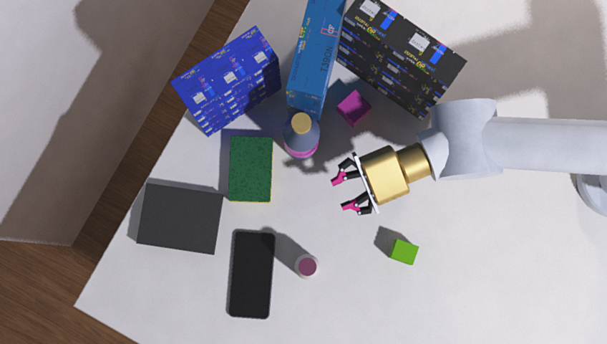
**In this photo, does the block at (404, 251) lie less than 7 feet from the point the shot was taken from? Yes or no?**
yes

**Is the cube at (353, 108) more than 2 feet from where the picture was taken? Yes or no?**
yes

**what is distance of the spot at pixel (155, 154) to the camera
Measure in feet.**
8.2

